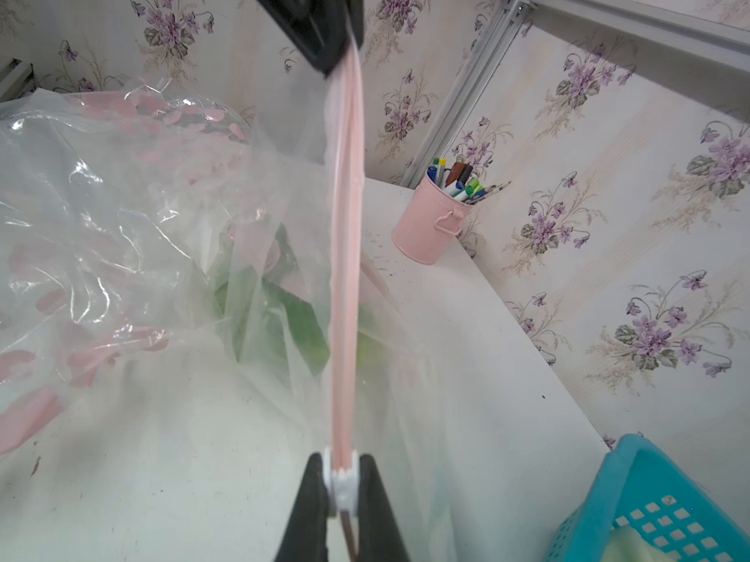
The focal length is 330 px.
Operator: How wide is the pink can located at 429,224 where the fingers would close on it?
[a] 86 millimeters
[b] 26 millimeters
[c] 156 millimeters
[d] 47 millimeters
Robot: [a]
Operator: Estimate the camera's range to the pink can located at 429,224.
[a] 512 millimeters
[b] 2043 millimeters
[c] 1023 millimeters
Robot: [a]
